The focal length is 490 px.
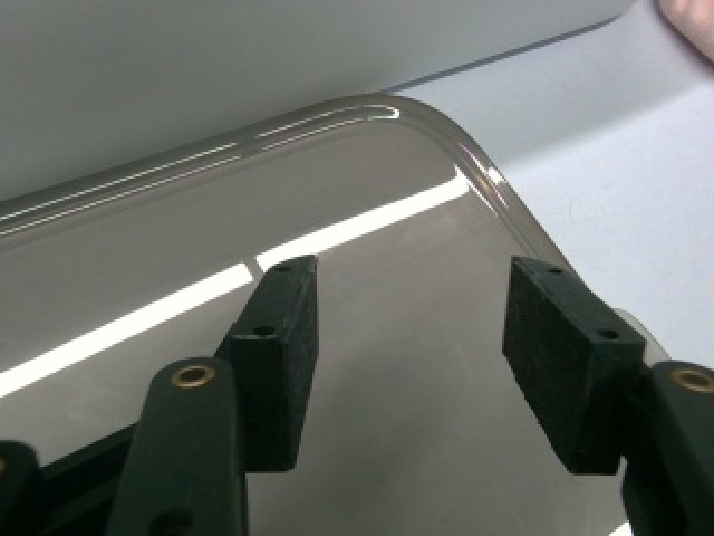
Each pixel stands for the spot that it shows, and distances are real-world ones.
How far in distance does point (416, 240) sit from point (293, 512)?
7.8 centimetres

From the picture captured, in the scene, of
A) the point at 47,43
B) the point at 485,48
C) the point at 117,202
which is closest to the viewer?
the point at 47,43

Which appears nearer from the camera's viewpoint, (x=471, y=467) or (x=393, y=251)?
(x=471, y=467)

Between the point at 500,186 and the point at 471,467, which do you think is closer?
the point at 471,467

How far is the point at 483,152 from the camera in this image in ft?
0.527

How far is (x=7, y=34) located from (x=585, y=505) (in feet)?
0.522

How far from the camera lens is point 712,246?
149 mm

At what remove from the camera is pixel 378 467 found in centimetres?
11.3

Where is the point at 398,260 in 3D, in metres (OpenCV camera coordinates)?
(0.012, -0.002, 0.138)

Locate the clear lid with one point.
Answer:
(114, 336)

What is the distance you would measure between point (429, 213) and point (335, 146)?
0.121ft

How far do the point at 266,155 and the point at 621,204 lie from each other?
0.376 feet

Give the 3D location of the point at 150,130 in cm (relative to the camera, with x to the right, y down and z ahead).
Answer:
(-5.6, -3.7, 13.3)

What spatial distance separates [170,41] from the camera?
0.112 meters

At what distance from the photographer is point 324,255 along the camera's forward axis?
138 mm

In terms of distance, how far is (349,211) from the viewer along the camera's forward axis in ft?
0.475

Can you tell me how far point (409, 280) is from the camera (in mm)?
136

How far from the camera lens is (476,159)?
0.521 feet
